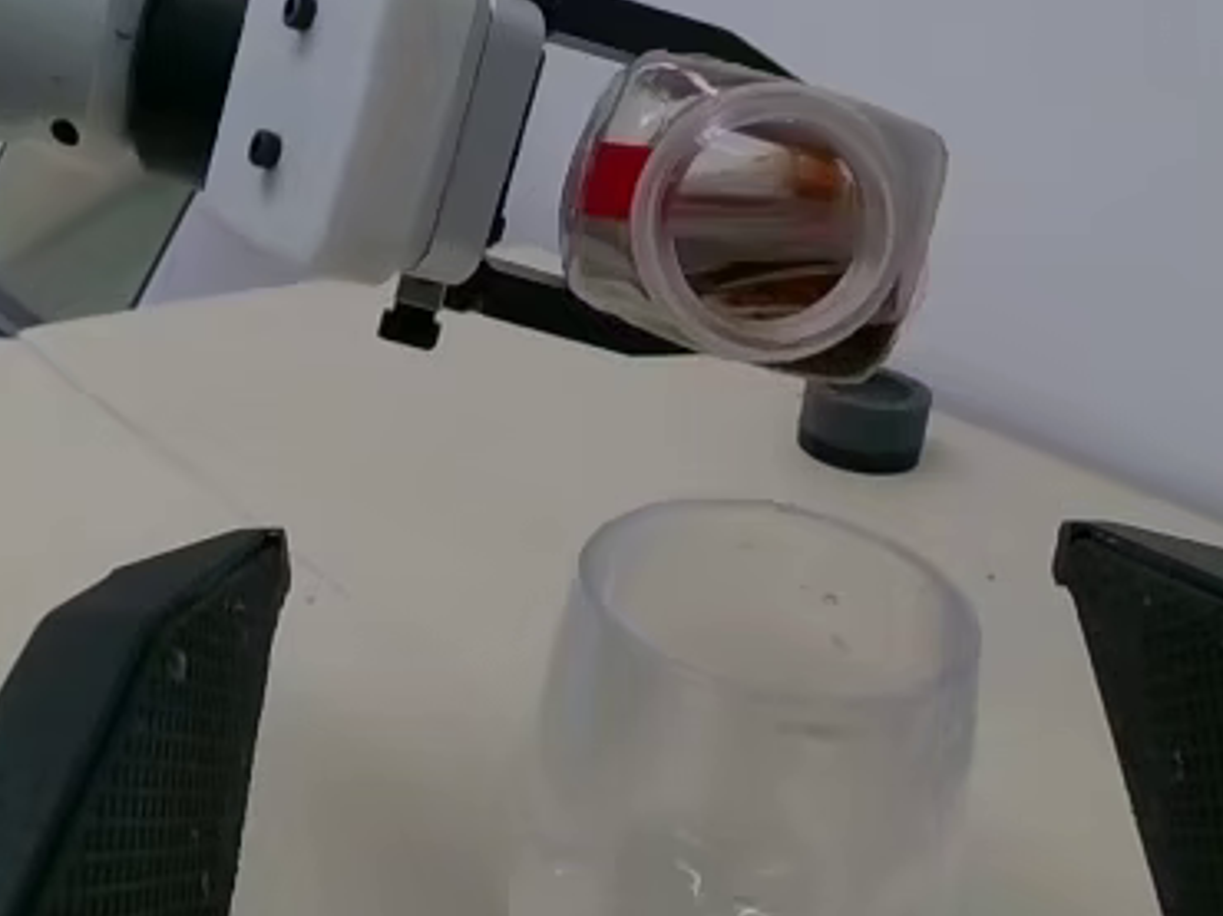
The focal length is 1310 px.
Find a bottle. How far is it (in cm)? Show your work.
Pixel: (748, 213)
Edge pixels: (569, 170), (924, 262)
Size in pixels = sqrt((924 - 569)^2 + (262 - 170)^2) = 367 px
True size ≈ 5.6 cm
Depth = focal length * true size / size in pixels = 1310 * 5.6 / 367 = 20.0 cm
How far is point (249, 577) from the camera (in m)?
0.093
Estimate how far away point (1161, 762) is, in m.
0.087
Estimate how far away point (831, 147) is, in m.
0.193
